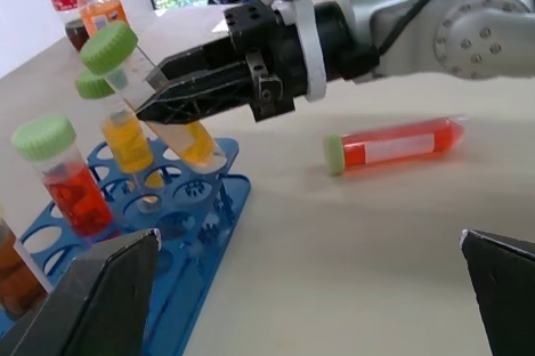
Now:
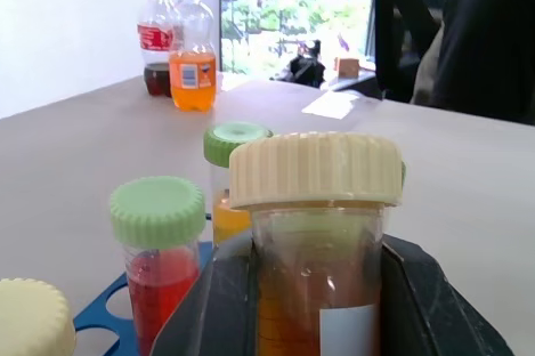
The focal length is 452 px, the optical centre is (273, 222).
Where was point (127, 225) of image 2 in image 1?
[24, 148]
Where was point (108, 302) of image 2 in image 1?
[52, 211]
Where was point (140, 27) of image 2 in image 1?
out of view
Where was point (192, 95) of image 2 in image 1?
hidden
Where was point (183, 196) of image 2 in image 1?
[56, 123]
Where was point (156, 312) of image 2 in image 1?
[67, 199]
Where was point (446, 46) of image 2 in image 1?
out of view
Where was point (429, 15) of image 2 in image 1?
out of view
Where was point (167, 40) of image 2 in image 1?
out of view
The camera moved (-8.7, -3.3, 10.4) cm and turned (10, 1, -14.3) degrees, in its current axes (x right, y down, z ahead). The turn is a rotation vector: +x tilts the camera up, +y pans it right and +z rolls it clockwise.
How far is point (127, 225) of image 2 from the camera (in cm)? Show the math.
Match in image 1: (24, 148)
Lens distortion: small
Without the rotation = (24, 148) rotated by (-10, -1, 14.3) degrees = (36, 167)
Parallax in x = 36 - 127 = -91 px
Pixels from centre = 36 - 273 = -237 px
Depth = (focal length × move right - pixels from centre × move ahead) / parallax = (452 × (-8.7) - (-237) × 10.4) / (-91) = (-3932.4 - (-2464.8)) / (-91) = -1467.6 / (-91) = 16.1 cm
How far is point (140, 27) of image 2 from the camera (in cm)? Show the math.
Match in image 1: out of view, so can't triangulate
Depth ≈ 62.3 cm
